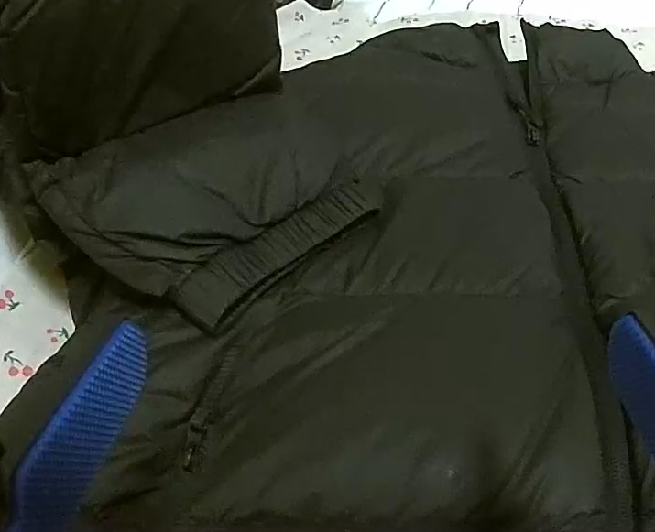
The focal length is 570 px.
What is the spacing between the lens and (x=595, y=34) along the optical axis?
0.432 metres

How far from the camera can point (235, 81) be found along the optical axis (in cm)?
24.8

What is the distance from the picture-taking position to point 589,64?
0.400m

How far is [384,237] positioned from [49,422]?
0.179 m

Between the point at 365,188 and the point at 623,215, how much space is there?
0.137m

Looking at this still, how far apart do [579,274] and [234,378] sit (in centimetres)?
15.4

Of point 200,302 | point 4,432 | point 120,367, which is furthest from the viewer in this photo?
point 200,302

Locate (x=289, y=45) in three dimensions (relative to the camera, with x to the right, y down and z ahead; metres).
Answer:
(-0.036, -0.200, 0.491)

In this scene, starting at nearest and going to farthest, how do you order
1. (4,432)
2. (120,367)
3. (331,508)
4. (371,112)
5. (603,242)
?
(4,432)
(120,367)
(331,508)
(603,242)
(371,112)

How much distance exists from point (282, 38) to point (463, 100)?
230 mm

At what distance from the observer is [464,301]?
0.216 meters

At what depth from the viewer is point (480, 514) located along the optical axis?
0.156 m

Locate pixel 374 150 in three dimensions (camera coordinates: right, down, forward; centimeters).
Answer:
(2.4, -6.0, 29.1)

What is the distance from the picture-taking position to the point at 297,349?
0.660 ft

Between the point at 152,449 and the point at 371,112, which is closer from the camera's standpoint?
the point at 152,449

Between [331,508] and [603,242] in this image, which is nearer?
[331,508]

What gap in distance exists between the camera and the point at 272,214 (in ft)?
0.729

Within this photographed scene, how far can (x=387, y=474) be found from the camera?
0.167 meters

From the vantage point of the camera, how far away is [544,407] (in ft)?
0.590

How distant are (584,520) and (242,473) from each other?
107 millimetres

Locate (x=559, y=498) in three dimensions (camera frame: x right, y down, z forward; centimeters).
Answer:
(7.0, 7.6, 15.7)

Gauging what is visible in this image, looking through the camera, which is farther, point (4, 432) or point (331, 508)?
point (331, 508)
